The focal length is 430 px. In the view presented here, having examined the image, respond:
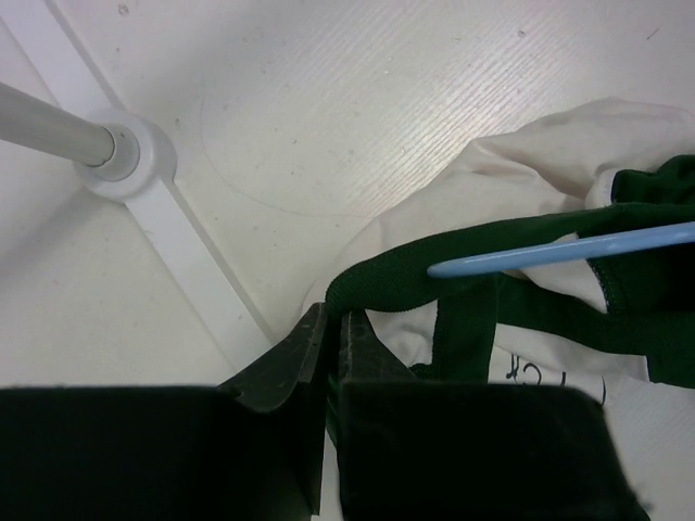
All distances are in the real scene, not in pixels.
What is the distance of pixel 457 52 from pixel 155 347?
290mm

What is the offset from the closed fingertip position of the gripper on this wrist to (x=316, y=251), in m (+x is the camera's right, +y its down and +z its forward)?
(-0.017, -0.027, 0.142)

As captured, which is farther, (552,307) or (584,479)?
(552,307)

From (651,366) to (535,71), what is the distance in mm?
192

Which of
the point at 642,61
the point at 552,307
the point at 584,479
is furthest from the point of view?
the point at 642,61

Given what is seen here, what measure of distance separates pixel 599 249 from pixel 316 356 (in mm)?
93

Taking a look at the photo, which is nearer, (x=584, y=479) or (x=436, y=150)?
(x=584, y=479)

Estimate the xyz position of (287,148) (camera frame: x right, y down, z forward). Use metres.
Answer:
(-0.043, -0.080, 0.287)

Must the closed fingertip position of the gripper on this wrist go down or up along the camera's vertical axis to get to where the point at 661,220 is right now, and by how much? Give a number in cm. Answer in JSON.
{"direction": "up", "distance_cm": 3.5}

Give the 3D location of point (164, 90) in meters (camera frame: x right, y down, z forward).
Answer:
(-0.127, -0.120, 0.288)

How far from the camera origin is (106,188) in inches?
10.41

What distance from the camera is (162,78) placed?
28.8 cm

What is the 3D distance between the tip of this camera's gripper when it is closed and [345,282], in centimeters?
1.8

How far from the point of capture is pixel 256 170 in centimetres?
28.9

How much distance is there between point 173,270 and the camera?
27.8cm

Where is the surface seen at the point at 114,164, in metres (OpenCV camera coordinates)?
(-0.142, -0.061, 0.252)

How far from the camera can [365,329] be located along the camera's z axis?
0.116m

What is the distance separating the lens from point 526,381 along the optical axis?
232 mm

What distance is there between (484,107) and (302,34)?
0.131 meters

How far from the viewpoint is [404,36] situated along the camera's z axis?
27.7 centimetres

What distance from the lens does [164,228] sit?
27.6 cm

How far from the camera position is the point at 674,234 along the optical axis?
0.124 m

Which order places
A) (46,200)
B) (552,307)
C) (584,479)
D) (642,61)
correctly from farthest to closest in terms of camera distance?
1. (46,200)
2. (642,61)
3. (552,307)
4. (584,479)

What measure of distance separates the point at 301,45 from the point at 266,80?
33 mm

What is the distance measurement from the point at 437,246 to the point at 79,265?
272mm

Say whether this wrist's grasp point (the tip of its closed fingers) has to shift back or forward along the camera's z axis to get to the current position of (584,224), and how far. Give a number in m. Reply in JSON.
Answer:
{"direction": "forward", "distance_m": 0.019}
